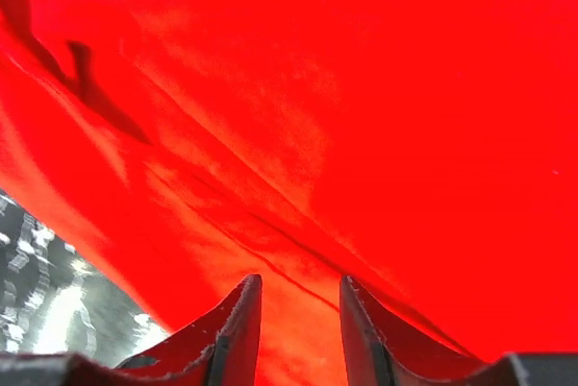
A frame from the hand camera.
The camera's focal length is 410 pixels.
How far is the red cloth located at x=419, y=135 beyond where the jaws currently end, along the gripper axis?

around 2.7 inches

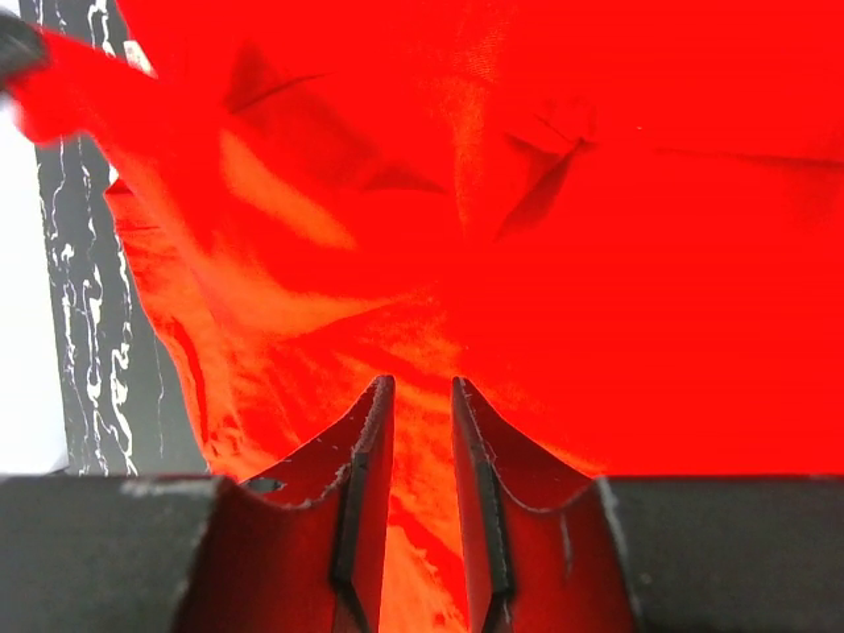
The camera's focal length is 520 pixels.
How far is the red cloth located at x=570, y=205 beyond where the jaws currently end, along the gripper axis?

around 1.8 inches

